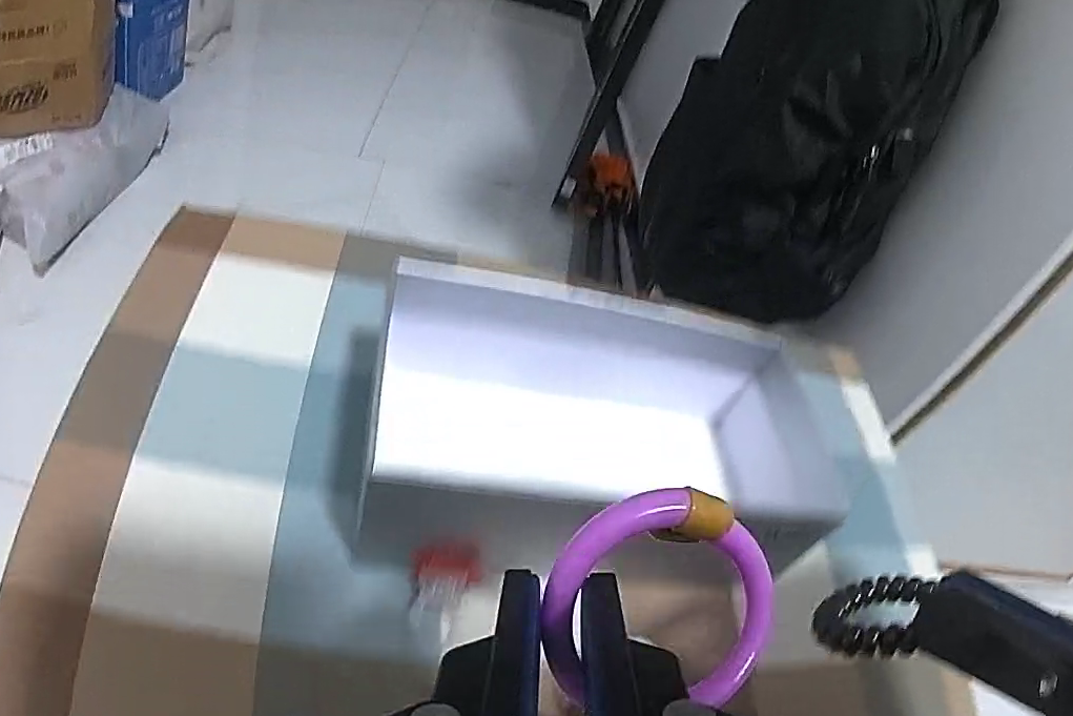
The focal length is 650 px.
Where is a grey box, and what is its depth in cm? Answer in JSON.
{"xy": [530, 404], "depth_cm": 29.5}
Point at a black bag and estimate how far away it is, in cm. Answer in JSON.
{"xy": [792, 142], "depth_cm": 45.5}
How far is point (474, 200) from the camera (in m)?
1.119
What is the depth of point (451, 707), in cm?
8.2
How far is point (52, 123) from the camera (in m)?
0.679
